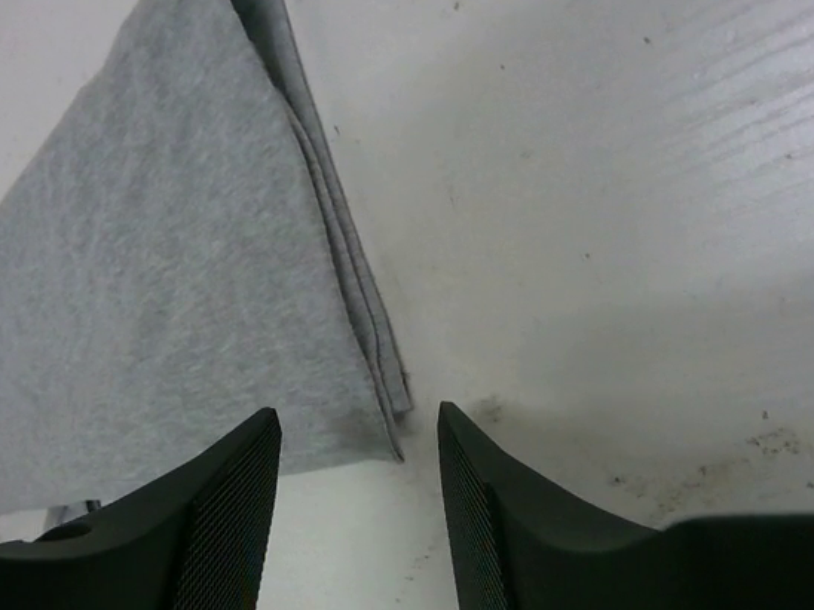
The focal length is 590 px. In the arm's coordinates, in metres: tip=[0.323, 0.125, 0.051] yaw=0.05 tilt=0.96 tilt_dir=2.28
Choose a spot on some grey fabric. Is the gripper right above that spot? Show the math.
Grey fabric: at (164, 284)
Going straight down, the gripper lands at: (431, 393)
Gap right in the image ~ -0.138 m
Gap up in the image ~ 0.028 m
Image right, in the arm's axes = (cos(yaw), sin(yaw)) = (cos(0.05), sin(0.05)) = (0.999, 0.050)
Image up, in the arm's axes = (-sin(yaw), cos(yaw)) = (-0.050, 0.999)
Move = gap right * image right + gap up * image up = -0.138 * (0.999, 0.050) + 0.028 * (-0.050, 0.999) = (-0.139, 0.021) m
Target = tip + move = (0.323, 0.125) + (-0.139, 0.021) = (0.184, 0.146) m
Length of the move = sqrt((-0.139)**2 + 0.021**2) = 0.141 m
Lined up (within 0.02 m)? 0.141 >= 0.02, so no
